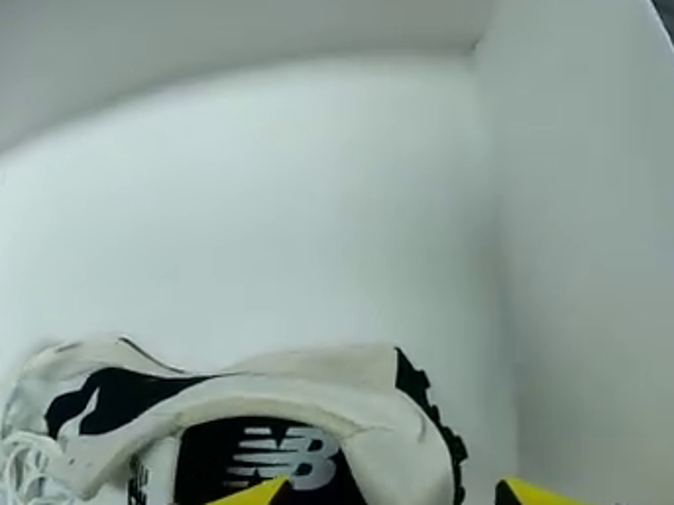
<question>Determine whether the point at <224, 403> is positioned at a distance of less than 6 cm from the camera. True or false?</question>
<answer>False.</answer>
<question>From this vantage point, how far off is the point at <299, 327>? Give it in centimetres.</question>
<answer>20.5 cm.</answer>
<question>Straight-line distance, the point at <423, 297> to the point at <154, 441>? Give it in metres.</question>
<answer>0.140 m.</answer>
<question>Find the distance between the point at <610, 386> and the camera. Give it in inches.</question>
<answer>4.3 in.</answer>
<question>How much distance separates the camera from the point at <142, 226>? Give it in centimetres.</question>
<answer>22.2 cm.</answer>
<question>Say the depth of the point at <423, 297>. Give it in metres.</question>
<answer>0.202 m.</answer>
